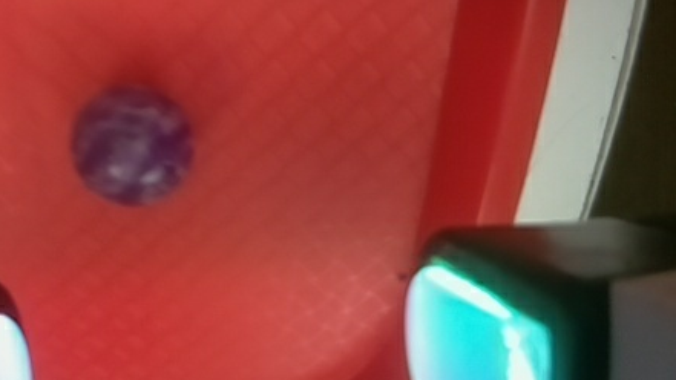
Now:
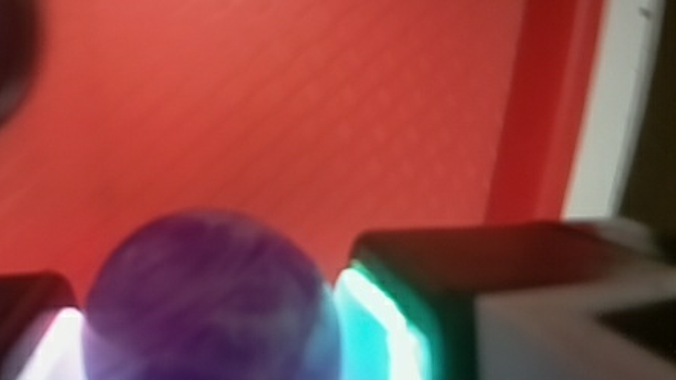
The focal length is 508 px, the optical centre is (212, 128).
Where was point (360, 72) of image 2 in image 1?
[244, 86]
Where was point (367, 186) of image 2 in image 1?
[265, 221]
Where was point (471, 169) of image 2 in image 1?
[398, 194]
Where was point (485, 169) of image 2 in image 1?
[416, 193]
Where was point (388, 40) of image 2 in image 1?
[277, 44]
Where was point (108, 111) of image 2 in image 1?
out of view
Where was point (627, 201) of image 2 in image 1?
[603, 217]
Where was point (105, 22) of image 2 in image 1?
out of view
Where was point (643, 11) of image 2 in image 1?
out of view
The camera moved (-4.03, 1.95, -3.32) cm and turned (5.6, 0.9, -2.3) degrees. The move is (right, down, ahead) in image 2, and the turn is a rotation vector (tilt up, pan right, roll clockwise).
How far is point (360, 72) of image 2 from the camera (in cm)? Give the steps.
Same point in image 1: (244, 86)
Lens distortion: small
Corrected for the turn = (244, 86) rotated by (-5.6, -0.9, 2.3) degrees = (237, 137)
Disparity in x = 237 - 360 = -123 px
Pixels from centre = 237 - 212 = 25 px
Depth = (focal length * move right - pixels from centre * move ahead) / disparity = (508 * (-4.03) - 25 * (-3.32)) / (-123) = (-2047.24 - (-83)) / (-123) = -1964.24 / (-123) = 16.0 cm
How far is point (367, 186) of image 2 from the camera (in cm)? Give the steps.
Same point in image 1: (265, 221)
Lens distortion: small
Corrected for the turn = (265, 221) rotated by (-5.6, -0.9, 2.3) degrees = (253, 275)
Disparity in x = 253 - 367 = -114 px
Pixels from centre = 253 - 212 = 41 px
Depth = (focal length * move right - pixels from centre * move ahead) / disparity = (508 * (-4.03) - 41 * (-3.32)) / (-114) = (-2047.24 - (-136.12)) / (-114) = -1911.12 / (-114) = 16.8 cm
